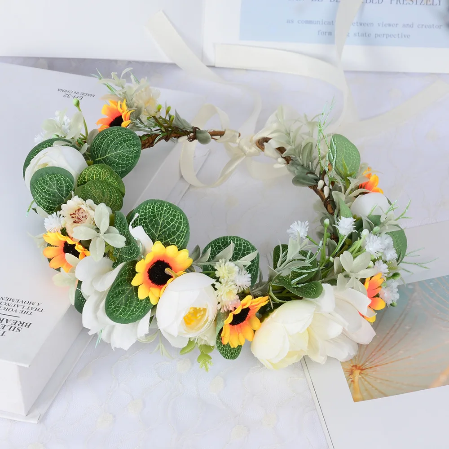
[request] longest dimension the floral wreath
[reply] I'd guess 9.9 in.
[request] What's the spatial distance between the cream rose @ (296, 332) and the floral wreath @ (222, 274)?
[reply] Estimated: 2.4 in.
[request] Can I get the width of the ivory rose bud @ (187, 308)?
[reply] It measures about 1.9 in.
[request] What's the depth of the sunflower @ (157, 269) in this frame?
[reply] It's 19.2 in away.
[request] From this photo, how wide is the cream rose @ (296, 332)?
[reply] 2.4 in wide.
